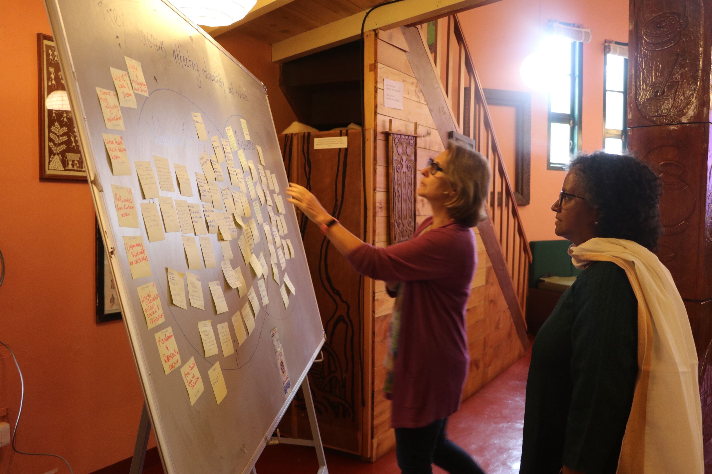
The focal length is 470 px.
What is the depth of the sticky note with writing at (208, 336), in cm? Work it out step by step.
Endpoints: (204, 320), (212, 355)
Actual size ≈ 8.4 cm
Size in the image = sqrt((212 - 204)^2 + (355 - 320)^2) = 36 px
Distance from the camera = focal length * actual size / size in the image = 470 * 8.4 / 36 = 109.7 cm
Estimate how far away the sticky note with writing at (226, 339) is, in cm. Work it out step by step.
Endpoints: (221, 323), (229, 355)
Actual size ≈ 8.3 cm
Size in the image = sqrt((229 - 221)^2 + (355 - 323)^2) = 33 px
Distance from the camera = focal length * actual size / size in the image = 470 * 8.3 / 33 = 118.2 cm
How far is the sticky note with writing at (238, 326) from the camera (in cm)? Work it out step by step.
Endpoints: (235, 313), (243, 342)
Actual size ≈ 8.0 cm
Size in the image = sqrt((243 - 235)^2 + (342 - 313)^2) = 30 px
Distance from the camera = focal length * actual size / size in the image = 470 * 8.0 / 30 = 125.3 cm
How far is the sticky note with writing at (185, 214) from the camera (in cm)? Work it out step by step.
Endpoints: (180, 199), (188, 233)
Actual size ≈ 8.3 cm
Size in the image = sqrt((188 - 180)^2 + (233 - 199)^2) = 35 px
Distance from the camera = focal length * actual size / size in the image = 470 * 8.3 / 35 = 111.5 cm
